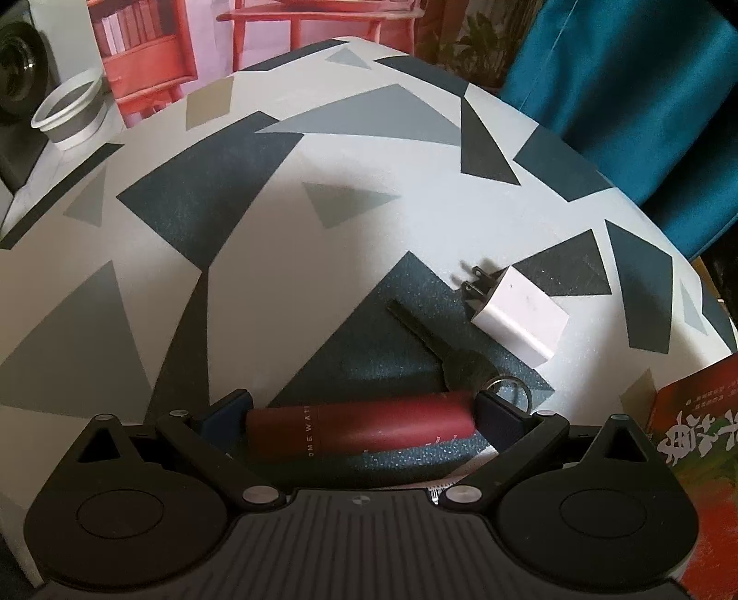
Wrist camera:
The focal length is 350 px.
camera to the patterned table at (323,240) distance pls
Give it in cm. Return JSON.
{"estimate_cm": 19}
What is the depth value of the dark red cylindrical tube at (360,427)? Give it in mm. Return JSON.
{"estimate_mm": 128}
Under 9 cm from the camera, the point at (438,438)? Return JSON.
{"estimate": false}
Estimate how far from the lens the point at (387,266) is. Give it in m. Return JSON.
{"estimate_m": 0.19}
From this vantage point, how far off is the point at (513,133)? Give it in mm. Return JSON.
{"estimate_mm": 278}
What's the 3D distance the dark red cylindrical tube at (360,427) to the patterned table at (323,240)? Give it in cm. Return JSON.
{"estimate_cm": 11}
